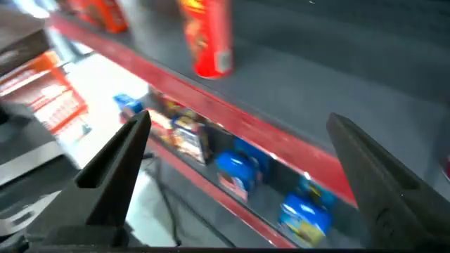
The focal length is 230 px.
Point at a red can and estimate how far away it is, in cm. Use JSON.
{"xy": [205, 13], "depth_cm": 28.3}
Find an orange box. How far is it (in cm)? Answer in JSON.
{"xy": [99, 11], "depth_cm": 45.8}
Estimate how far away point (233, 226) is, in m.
0.992
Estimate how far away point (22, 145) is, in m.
0.438
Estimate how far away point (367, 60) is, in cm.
34.6
